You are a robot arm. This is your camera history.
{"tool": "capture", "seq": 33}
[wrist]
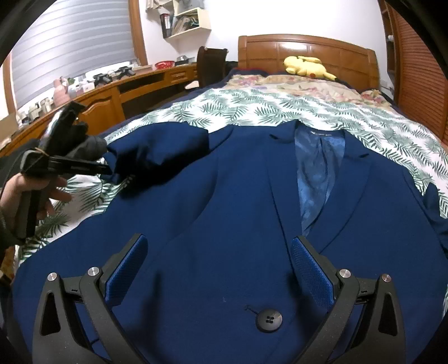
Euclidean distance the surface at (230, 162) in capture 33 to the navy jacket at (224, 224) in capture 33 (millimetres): 115
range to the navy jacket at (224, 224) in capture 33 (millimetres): 165
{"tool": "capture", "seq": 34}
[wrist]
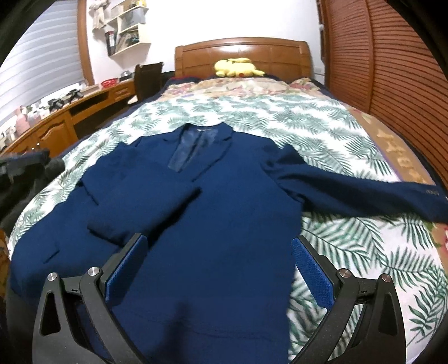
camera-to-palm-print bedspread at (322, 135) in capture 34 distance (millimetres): 407
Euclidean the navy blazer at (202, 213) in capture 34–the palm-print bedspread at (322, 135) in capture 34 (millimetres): 401
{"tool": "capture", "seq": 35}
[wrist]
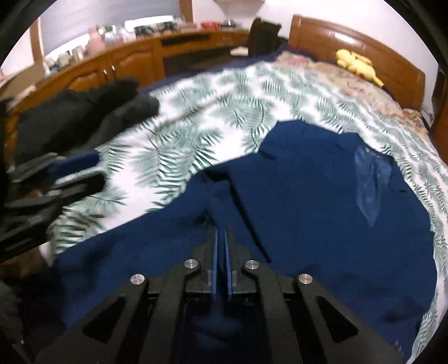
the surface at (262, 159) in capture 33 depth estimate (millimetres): 263
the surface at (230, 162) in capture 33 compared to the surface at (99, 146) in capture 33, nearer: surface at (230, 162) in capture 33
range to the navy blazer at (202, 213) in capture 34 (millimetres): 232
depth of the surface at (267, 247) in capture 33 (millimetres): 142
